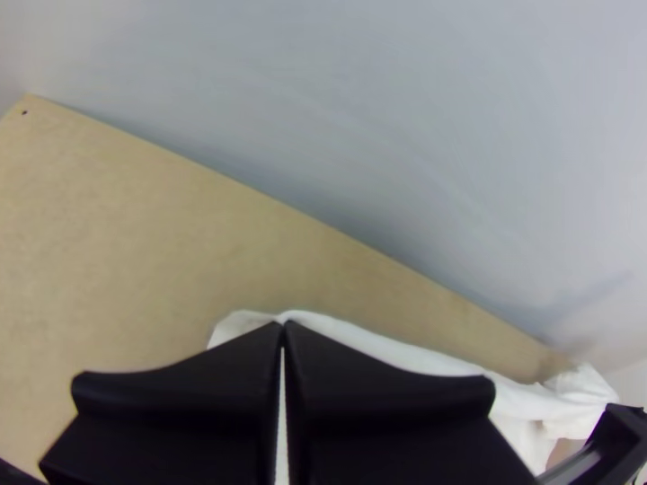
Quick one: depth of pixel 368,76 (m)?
0.210
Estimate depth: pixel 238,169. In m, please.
0.299
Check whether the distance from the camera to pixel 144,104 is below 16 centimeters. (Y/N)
N
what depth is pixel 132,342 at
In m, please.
0.184
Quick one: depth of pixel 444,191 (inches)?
11.6
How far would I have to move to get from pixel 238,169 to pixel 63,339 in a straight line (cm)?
22.6
